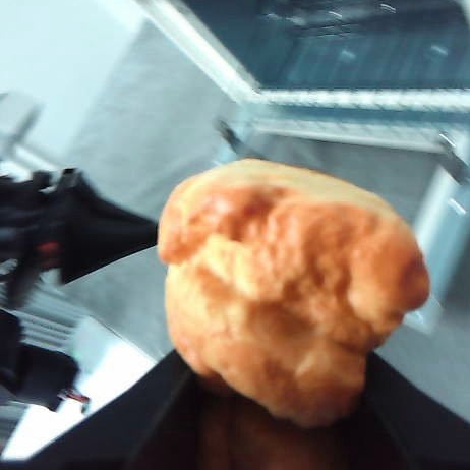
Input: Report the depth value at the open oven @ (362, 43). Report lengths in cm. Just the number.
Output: 47.9
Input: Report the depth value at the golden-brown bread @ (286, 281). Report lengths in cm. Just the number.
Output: 7.7
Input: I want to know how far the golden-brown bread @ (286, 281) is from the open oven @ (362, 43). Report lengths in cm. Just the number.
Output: 45.9
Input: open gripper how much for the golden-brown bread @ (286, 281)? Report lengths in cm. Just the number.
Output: 4.8
